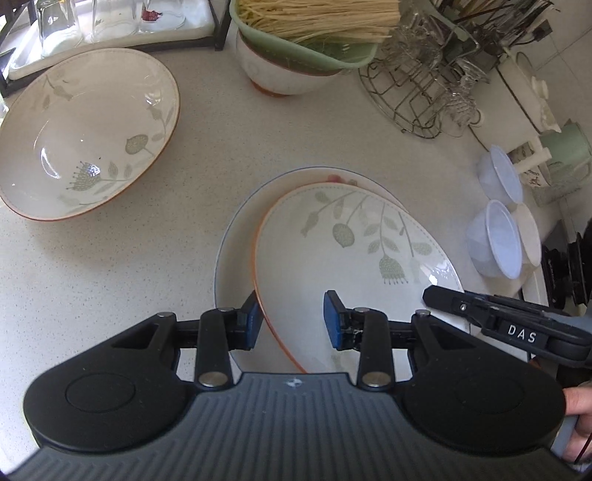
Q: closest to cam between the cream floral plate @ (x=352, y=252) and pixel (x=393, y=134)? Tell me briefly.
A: The cream floral plate @ (x=352, y=252) is in front.
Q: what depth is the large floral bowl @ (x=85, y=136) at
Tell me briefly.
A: Somewhere near 18.3 cm.
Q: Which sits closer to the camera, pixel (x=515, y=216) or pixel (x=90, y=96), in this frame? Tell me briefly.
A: Pixel (x=90, y=96) is closer.
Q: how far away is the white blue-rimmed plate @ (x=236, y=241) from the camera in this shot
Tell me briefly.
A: 17.3 cm, roughly.
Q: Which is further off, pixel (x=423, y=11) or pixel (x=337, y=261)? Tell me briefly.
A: Pixel (x=423, y=11), by depth.
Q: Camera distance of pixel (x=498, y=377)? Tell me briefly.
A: Looks like 5.0 cm.
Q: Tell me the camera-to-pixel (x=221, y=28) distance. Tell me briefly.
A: Its depth is about 23.9 cm.
